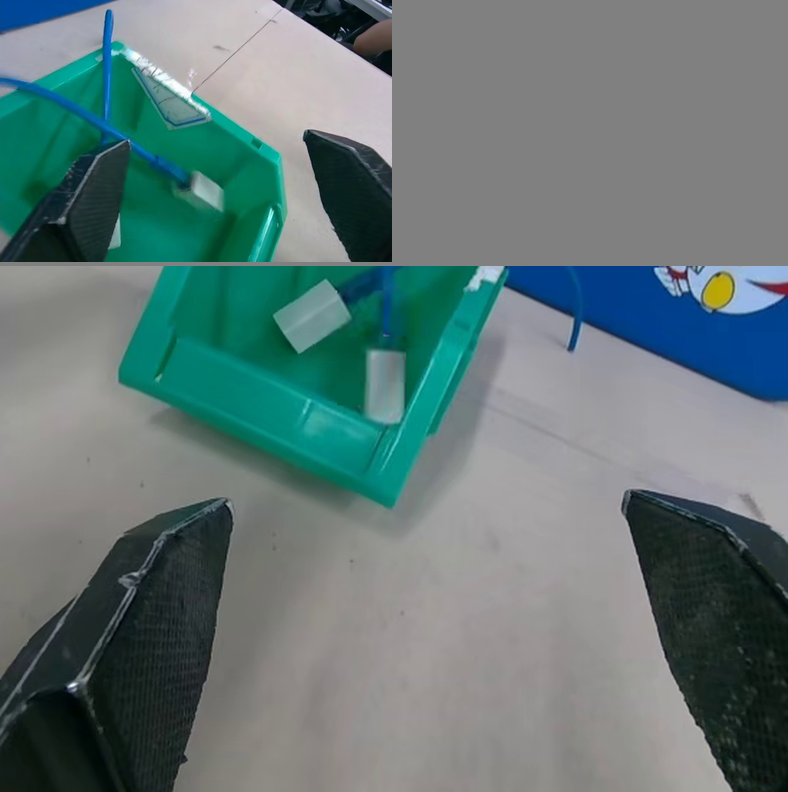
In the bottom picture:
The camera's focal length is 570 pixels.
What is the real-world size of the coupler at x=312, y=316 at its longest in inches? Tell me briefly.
At its longest, the coupler at x=312, y=316 measures roughly 1.2 inches.

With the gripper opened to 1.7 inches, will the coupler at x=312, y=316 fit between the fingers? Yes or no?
Yes.

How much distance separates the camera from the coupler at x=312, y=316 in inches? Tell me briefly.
The depth at the coupler at x=312, y=316 is 10.2 inches.

